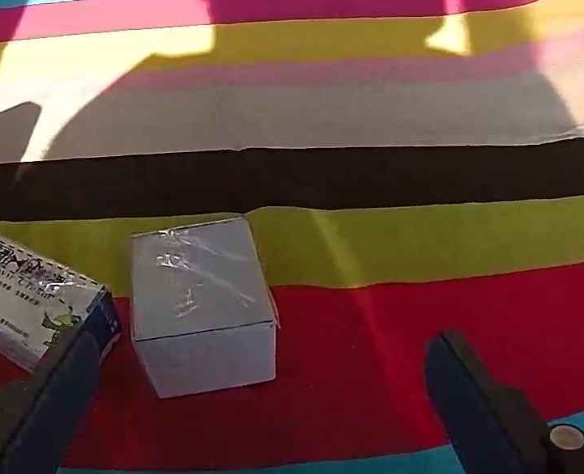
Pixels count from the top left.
* **nearer item, the surface at (300, 272) vs the surface at (398, 446):** The surface at (398, 446)
* **depth at the surface at (533, 323):** 18cm
* **extra depth of the surface at (350, 97) over the surface at (175, 446):** 13cm
